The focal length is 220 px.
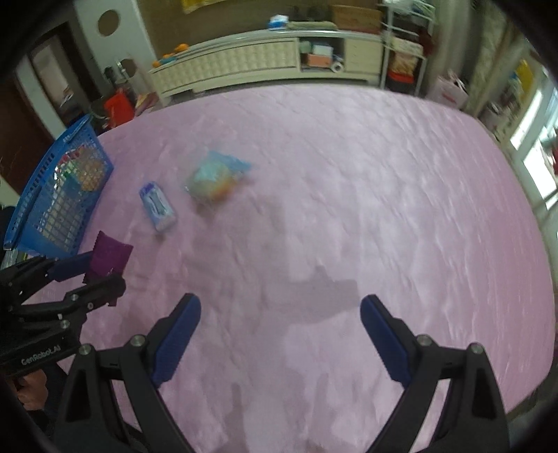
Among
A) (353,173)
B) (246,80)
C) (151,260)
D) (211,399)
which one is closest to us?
(211,399)

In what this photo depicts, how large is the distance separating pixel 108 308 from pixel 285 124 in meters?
0.335

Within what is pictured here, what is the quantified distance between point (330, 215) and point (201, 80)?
1594 mm

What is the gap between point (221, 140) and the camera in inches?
10.87

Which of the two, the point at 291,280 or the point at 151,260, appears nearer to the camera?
the point at 291,280

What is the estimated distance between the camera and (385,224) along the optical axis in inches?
7.53

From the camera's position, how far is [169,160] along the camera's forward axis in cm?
27.4

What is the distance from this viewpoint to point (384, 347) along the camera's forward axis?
3.09 inches

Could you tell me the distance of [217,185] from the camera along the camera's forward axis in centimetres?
21.7

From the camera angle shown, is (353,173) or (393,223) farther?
(353,173)

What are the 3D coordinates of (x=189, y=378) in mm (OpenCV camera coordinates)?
(-78, 122, 143)

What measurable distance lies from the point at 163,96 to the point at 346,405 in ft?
6.356

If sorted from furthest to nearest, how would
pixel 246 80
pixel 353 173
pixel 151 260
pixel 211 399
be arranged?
pixel 246 80
pixel 353 173
pixel 151 260
pixel 211 399

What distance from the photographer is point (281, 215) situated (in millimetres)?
207

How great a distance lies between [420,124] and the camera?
0.264 m

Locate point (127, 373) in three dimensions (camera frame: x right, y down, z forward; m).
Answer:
(-0.051, 0.046, 0.047)

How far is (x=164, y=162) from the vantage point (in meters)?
0.272

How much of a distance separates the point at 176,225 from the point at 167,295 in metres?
0.078

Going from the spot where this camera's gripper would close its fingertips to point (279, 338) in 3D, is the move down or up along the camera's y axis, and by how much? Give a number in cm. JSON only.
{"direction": "down", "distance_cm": 4.4}

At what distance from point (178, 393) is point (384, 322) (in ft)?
0.583

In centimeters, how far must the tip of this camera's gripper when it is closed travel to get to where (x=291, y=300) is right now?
4.4

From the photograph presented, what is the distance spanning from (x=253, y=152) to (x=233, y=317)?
19.5 centimetres

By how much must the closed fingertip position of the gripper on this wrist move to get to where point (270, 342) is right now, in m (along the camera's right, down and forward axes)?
(-0.009, 0.047, 0.026)

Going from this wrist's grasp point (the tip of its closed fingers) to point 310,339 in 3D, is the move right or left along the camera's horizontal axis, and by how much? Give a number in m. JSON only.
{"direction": "right", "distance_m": 0.023}

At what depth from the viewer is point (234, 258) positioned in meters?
0.192

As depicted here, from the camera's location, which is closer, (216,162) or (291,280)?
(291,280)

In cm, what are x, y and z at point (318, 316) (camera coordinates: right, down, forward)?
(3.1, 6.4, 16.2)
